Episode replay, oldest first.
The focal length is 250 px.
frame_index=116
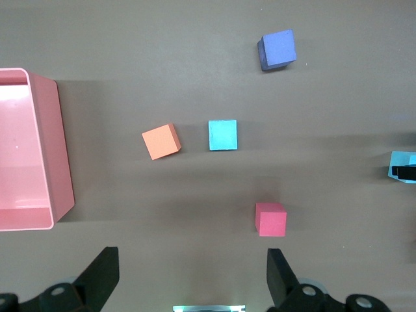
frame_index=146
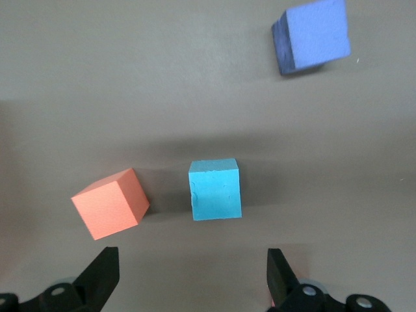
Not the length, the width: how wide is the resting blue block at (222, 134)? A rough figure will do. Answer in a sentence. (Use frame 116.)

I'd estimate 60 mm.

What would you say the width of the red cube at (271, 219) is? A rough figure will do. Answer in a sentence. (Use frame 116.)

My estimate is 70 mm.

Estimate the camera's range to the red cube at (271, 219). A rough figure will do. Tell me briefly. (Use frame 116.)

Looks like 560 mm.

